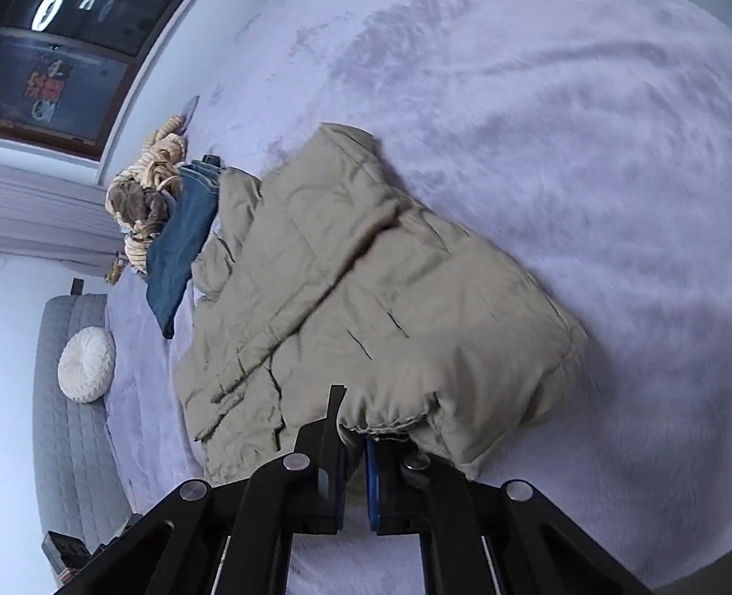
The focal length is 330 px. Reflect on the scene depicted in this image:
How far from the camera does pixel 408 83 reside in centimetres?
34.1

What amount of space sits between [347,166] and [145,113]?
6.109 feet

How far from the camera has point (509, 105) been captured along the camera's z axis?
0.245m

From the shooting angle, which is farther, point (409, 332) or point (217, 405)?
point (217, 405)

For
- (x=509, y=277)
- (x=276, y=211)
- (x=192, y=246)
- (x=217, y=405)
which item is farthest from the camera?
(x=192, y=246)

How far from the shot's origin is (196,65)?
1319 millimetres

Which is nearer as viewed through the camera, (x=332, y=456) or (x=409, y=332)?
(x=332, y=456)

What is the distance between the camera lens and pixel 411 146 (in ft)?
1.065

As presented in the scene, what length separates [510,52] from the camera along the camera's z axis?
0.245 metres

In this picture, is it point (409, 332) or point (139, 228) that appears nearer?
point (409, 332)

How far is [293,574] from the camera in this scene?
316 millimetres

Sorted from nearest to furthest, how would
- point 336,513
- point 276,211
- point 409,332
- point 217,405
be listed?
point 336,513 < point 409,332 < point 276,211 < point 217,405

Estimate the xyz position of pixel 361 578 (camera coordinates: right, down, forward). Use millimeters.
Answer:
(-1, 287, 252)

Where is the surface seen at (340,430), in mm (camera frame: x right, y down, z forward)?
(-7, 37, 87)

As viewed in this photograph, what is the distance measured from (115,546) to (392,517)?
2.39 inches

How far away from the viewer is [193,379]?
0.512 metres

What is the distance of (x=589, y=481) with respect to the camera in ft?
0.514

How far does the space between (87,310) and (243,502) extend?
204.0cm

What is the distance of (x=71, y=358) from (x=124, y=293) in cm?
42.0

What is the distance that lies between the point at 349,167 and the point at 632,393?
1.039 ft

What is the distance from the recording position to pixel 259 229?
1.302 ft

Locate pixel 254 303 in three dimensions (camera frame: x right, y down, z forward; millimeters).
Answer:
(-136, 6, 394)

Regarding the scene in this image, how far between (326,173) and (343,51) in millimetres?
306
